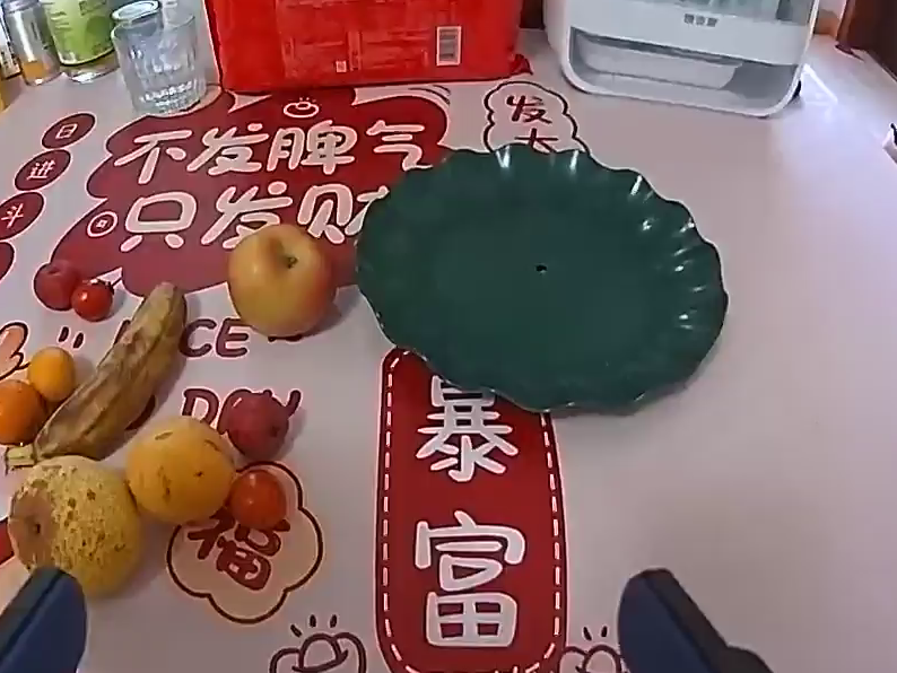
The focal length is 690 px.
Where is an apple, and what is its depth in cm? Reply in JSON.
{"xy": [282, 281], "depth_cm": 38.9}
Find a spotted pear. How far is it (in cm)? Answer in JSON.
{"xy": [76, 524], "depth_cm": 29.4}
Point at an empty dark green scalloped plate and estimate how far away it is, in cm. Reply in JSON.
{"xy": [537, 276], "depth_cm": 43.4}
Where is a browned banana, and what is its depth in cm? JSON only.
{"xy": [115, 377], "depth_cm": 37.4}
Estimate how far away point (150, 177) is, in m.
0.55
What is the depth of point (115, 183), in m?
0.55
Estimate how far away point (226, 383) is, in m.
0.41
